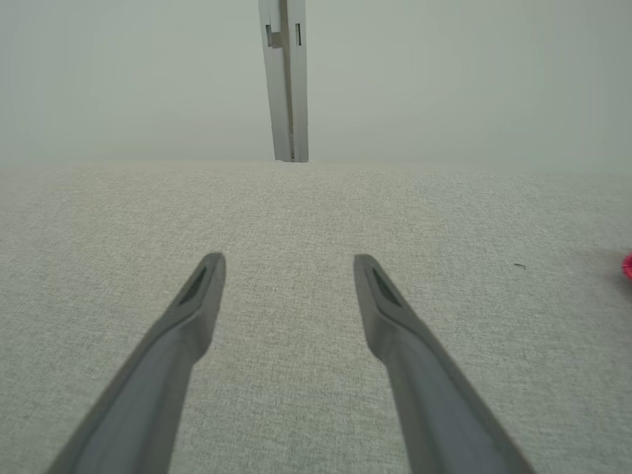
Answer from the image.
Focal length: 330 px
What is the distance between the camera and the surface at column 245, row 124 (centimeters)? Close to 68.5 centimeters.
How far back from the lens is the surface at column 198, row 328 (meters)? Maybe 0.078 meters.
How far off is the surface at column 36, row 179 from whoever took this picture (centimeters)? Maybe 39.5 centimeters.
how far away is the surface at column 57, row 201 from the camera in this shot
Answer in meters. Roughly 0.335 meters.
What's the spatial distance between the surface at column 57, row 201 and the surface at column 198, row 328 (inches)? Around 14.7 inches, point to point.
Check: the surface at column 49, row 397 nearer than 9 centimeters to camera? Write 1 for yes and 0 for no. 0
